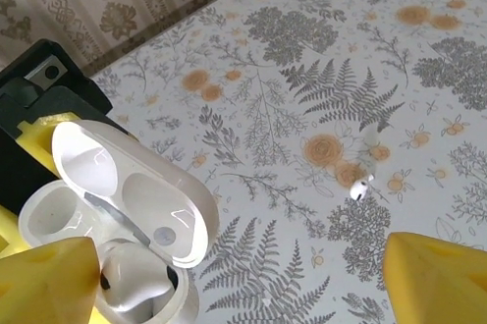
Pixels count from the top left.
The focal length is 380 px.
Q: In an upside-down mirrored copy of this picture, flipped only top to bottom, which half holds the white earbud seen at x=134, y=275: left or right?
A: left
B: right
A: A
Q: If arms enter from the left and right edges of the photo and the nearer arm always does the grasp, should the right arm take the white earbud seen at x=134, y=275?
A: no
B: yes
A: A
